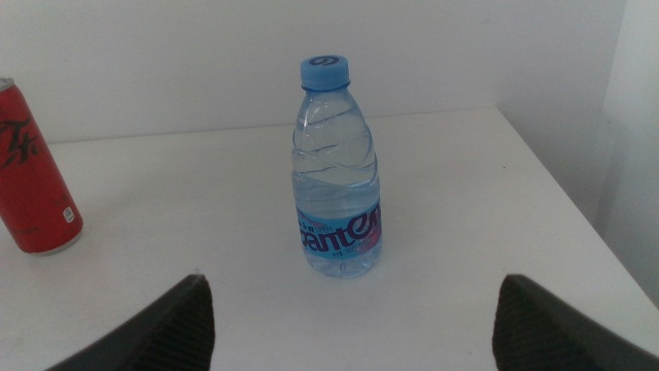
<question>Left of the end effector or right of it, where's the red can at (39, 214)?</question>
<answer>left</answer>
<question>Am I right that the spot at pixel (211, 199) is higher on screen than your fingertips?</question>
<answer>yes</answer>
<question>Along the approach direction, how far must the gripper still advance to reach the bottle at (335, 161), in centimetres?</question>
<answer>20 cm</answer>
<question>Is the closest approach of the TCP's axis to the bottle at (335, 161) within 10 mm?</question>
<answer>no</answer>
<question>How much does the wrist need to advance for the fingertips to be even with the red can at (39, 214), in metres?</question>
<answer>0.27 m</answer>
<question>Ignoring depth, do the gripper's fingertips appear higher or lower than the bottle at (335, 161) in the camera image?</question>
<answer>lower</answer>
